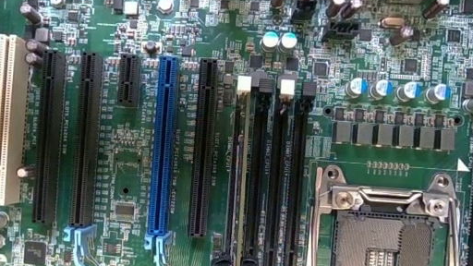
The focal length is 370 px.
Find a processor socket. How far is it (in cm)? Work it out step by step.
Position in the image: (377, 260)
Edges: (309, 232), (459, 259)
Size in pixels = √((459 - 309)² + (259 - 232)²) = 152 px
Physical size ≈ 7.6 cm
Distance = focal length · physical size / size in pixels = 370 · 7.6 / 152 = 18.5 cm
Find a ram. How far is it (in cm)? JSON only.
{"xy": [241, 173], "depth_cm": 18.7}
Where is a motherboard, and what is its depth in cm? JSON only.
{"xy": [122, 192], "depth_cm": 19.2}
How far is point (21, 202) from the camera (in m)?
0.194
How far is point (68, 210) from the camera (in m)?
0.193
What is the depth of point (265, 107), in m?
0.179
